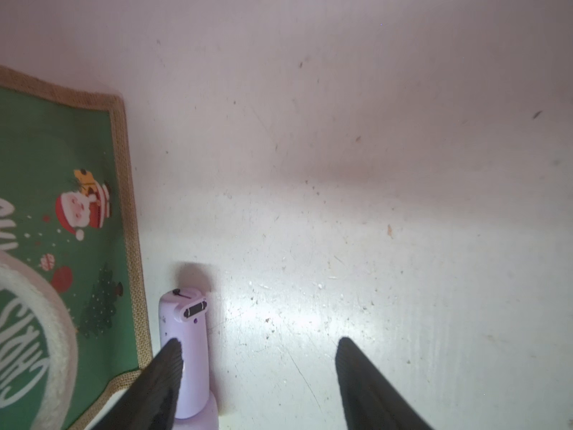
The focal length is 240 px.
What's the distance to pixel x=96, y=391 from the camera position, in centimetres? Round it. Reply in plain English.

18 centimetres from the camera.

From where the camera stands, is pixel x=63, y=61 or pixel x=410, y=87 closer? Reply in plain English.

Pixel x=410, y=87 is closer.

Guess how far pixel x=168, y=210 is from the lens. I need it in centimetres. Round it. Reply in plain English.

It's about 20 centimetres away.

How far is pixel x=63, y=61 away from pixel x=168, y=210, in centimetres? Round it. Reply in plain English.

About 18 centimetres apart.

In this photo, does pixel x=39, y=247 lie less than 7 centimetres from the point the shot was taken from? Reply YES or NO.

NO

